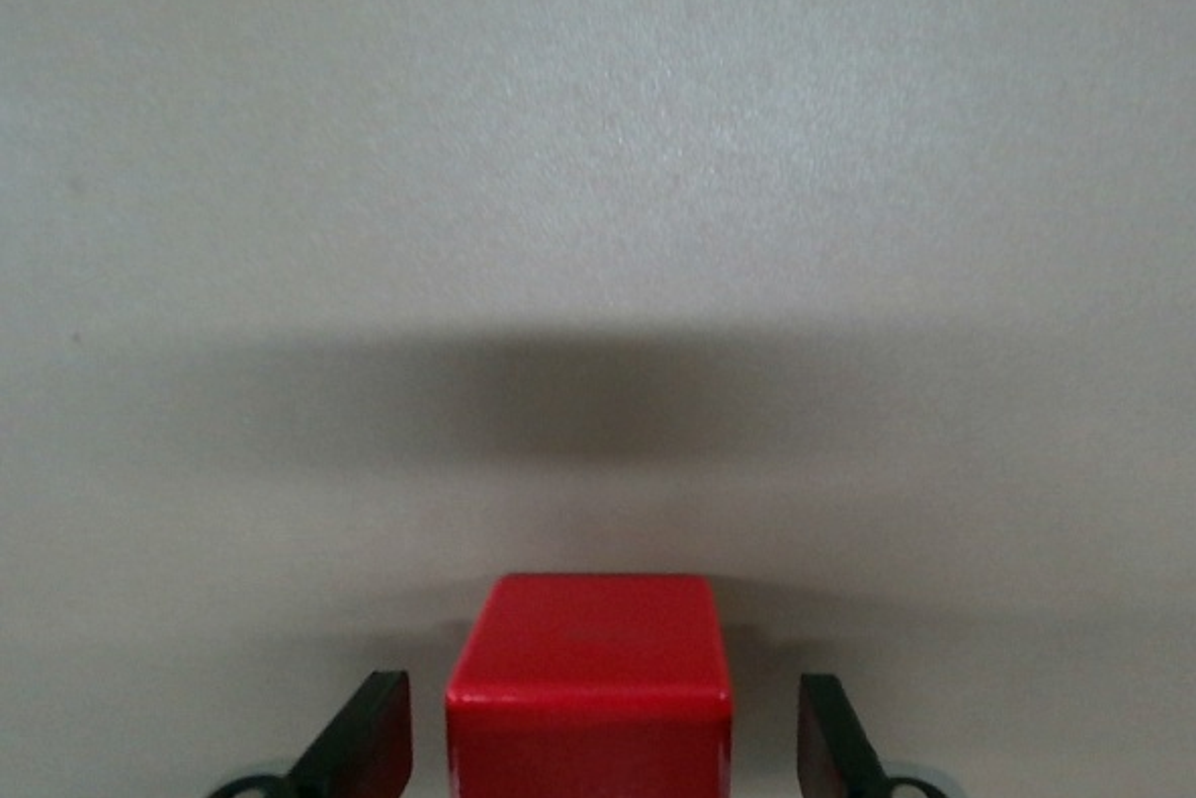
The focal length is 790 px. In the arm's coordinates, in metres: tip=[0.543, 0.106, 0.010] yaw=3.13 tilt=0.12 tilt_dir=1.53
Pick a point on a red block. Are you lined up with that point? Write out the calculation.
Red block: pixel (585, 722)
Where the gripper would land: (604, 702)
Gap right in the picture: about 0.000 m
Gap up in the picture: about 0.014 m (measured in the arm's xy plane; from this camera angle, the point appears below the landing spot)
Picture right, in the arm's axes = (cos(yaw), sin(yaw)) = (cos(3.13), sin(3.13)) = (-1.000, 0.012)
Picture up, in the arm's axes = (-sin(yaw), cos(yaw)) = (-0.012, -1.000)
Move = gap right * picture right + gap up * picture up = 0.000 * (-1.000, 0.012) + 0.014 * (-0.012, -1.000) = (0.000, -0.014) m
Target = tip + move = (0.543, 0.106) + (0.000, -0.014) = (0.543, 0.092) m
Length of the move = sqrt(0.000^2 + (-0.014)^2) = 0.014 m
Lined up (within 0.02 m)? 0.014 < 0.02, so yes
